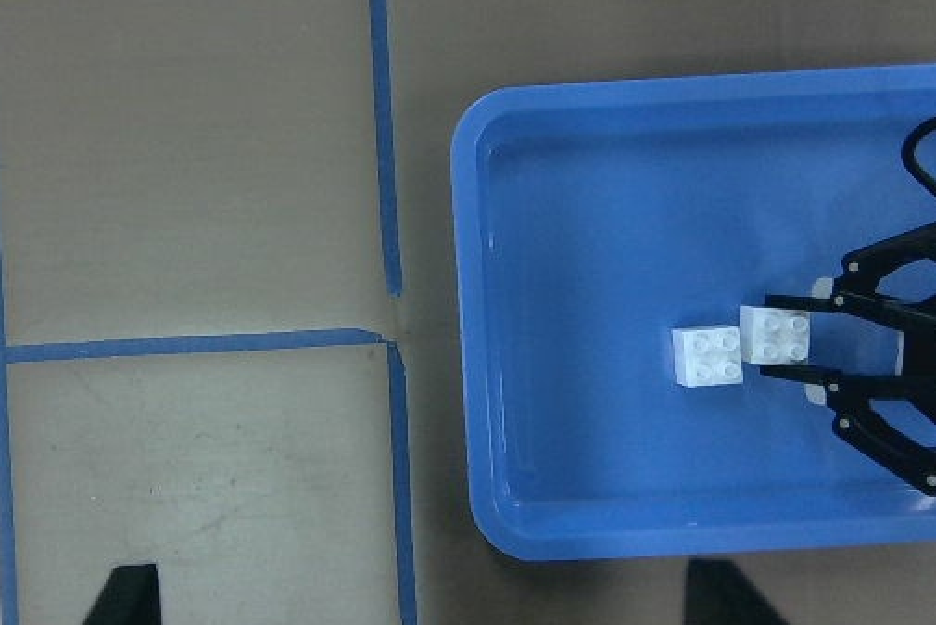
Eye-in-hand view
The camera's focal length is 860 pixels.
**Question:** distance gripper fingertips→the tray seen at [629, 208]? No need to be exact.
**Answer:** 39 centimetres

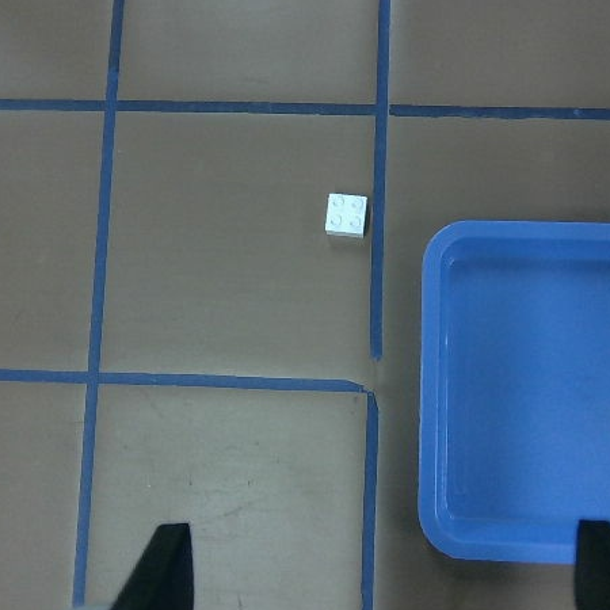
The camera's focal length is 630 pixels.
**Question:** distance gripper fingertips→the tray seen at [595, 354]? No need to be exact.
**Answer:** 41 centimetres

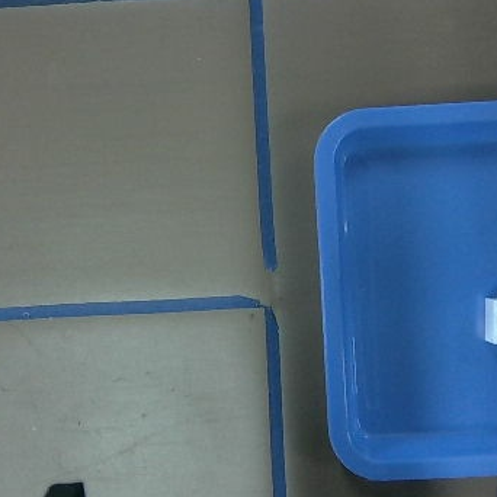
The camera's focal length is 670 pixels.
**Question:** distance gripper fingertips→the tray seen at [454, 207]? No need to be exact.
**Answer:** 39 centimetres

